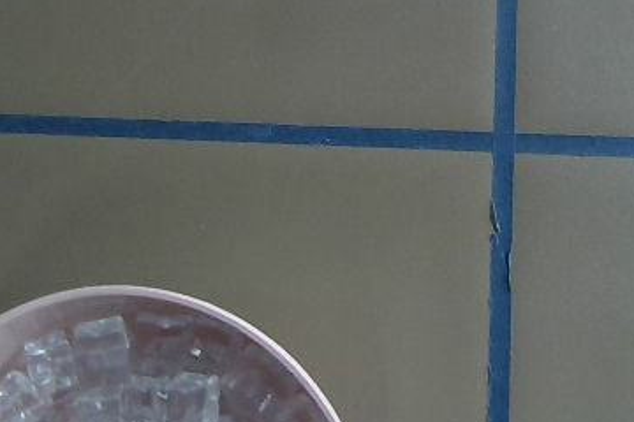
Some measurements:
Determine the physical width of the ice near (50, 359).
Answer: 2.1 cm
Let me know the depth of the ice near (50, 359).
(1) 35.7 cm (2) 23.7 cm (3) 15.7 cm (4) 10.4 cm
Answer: 1
